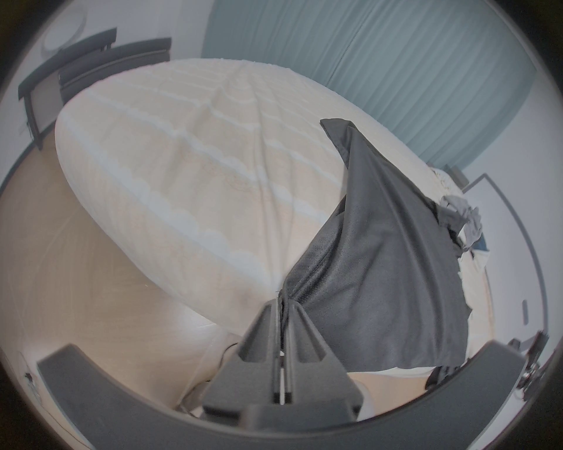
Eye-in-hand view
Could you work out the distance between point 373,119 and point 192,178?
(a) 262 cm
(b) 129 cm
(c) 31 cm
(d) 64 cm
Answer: (b) 129 cm
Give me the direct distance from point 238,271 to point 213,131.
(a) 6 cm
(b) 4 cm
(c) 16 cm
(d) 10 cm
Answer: (c) 16 cm
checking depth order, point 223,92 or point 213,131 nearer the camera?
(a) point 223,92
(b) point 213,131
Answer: (b) point 213,131
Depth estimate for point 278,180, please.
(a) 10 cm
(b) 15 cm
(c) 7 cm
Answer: (b) 15 cm
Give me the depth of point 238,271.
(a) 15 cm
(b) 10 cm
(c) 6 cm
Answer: (b) 10 cm
